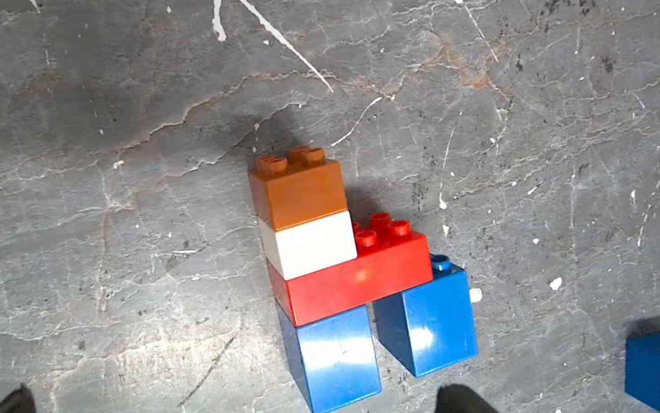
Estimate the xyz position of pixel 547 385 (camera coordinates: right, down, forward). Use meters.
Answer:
(0.114, 0.091, 0.274)

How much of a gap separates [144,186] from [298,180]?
0.219 ft

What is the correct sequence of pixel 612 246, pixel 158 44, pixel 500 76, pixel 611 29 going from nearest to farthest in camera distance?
pixel 158 44 < pixel 500 76 < pixel 611 29 < pixel 612 246

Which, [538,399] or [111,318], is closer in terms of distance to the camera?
[111,318]

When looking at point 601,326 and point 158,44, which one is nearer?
point 158,44

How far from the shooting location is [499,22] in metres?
0.227

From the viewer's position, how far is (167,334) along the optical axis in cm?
18.7

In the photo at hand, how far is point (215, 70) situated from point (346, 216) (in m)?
0.080

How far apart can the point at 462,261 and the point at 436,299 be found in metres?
0.048

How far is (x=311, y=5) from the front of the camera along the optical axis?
19.0 cm

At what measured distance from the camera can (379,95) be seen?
209 mm

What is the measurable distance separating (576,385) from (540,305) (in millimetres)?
53

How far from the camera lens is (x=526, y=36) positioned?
0.234 m

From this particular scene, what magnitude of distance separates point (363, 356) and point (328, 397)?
0.021 m

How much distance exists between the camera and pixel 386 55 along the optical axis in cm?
20.7

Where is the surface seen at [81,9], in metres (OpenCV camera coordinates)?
(-0.099, -0.074, 0.153)

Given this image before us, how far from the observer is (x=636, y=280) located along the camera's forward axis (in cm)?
28.6

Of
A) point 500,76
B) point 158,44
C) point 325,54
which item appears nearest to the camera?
point 158,44

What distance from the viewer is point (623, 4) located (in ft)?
0.832

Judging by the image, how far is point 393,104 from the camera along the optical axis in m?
0.212

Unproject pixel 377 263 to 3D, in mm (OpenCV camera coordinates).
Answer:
(17, 21, 186)

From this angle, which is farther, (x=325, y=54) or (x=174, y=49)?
(x=325, y=54)

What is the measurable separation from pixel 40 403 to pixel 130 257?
7.0 cm
